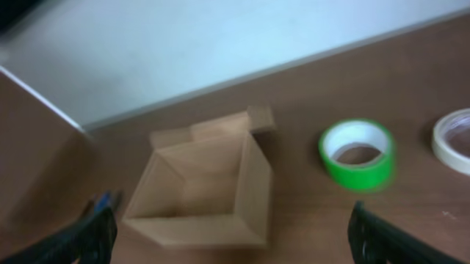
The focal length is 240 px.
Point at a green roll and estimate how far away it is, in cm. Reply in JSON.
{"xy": [353, 133], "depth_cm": 35.4}
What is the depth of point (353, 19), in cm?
52.5
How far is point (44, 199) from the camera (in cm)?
70.2
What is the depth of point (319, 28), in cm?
55.2
